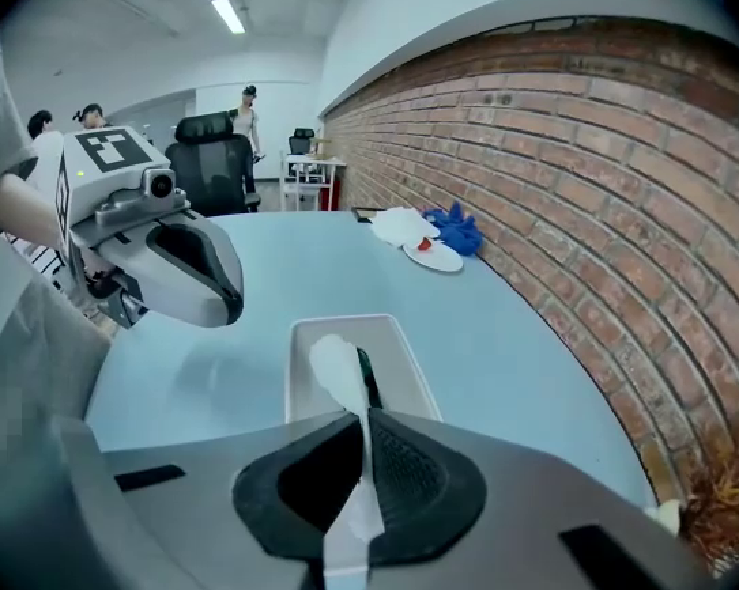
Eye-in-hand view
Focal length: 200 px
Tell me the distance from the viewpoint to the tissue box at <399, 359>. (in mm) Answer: 192 mm
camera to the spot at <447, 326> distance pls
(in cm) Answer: 31.9 cm
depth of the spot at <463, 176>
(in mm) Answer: 587 mm
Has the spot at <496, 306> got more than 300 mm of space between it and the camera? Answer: yes
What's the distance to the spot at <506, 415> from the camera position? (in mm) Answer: 211 mm
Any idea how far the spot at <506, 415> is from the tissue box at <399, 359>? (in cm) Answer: 17.6 cm
